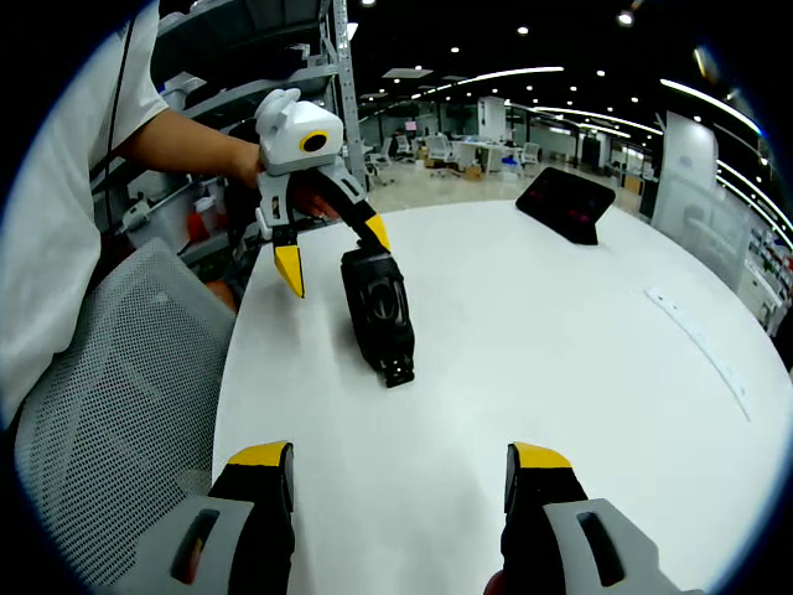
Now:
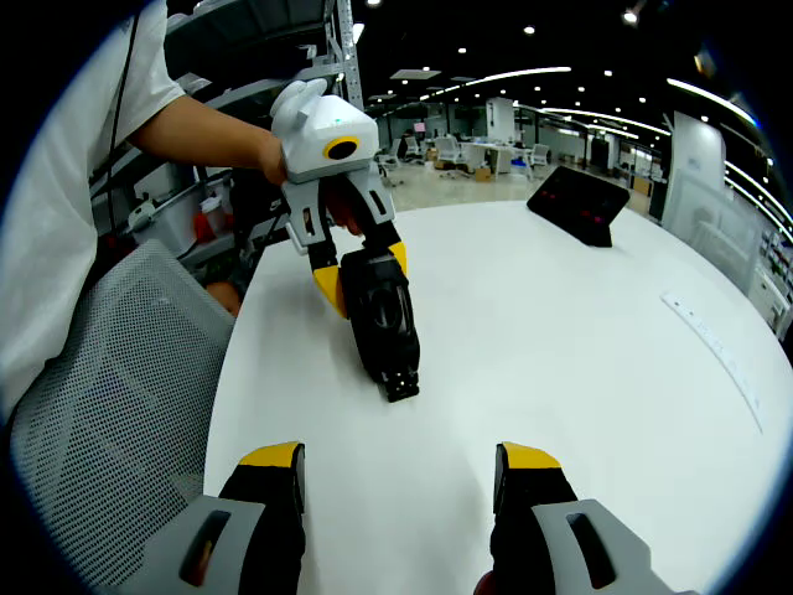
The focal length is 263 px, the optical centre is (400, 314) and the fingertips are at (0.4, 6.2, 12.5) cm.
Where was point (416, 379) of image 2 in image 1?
[411, 365]
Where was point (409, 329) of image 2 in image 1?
[405, 319]
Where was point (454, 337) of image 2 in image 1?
[446, 330]
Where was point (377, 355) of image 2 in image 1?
[376, 344]
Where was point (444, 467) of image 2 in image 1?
[440, 460]
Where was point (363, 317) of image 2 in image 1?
[362, 309]
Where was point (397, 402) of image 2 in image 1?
[394, 388]
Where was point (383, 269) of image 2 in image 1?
[381, 266]
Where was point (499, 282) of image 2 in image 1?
[488, 277]
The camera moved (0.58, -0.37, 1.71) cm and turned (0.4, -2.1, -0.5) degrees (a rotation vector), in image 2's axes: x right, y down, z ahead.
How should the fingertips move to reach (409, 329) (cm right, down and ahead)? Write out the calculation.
Same point in image 1: (405, 319)
Lens distortion: small
Without the rotation = (405, 319) rotated by (-0.4, 2.1, 0.5) degrees = (415, 321)
Shift in y = 321 - 329 = -8 px, too small to triangulate
Depth ~ 18.6 cm
Right of the camera = (x - centre x) * depth / focal length = (409 - 400) * 18.6 / 263 = 0.6 cm
Down from the camera = (y - centre y) * depth / focal length = (329 - 314) * 18.6 / 263 = 1.1 cm
Offset = (right, down, depth) - fingertips = (0.6, 1.1, 18.6) - (0.4, 6.2, 12.5) = (0.2, -5.1, 6.1) cm
Would the fingertips close on that exact spot? no
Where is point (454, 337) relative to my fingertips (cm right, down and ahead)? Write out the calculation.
Same point in image 1: (446, 330)
Lens distortion: small
Without the rotation = (446, 330) rotated by (-0.4, 2.1, 0.5) degrees = (456, 332)
Shift in y = 332 - 337 = -5 px, too small to triangulate
Depth ~ 23.3 cm
Right of the camera = (x - centre x) * depth / focal length = (454 - 400) * 23.3 / 263 = 4.8 cm
Down from the camera = (y - centre y) * depth / focal length = (337 - 314) * 23.3 / 263 = 2.0 cm
Offset = (right, down, depth) - fingertips = (4.8, 2.0, 23.3) - (0.4, 6.2, 12.5) = (4.4, -4.2, 10.8) cm
Would the fingertips close on that exact spot? no
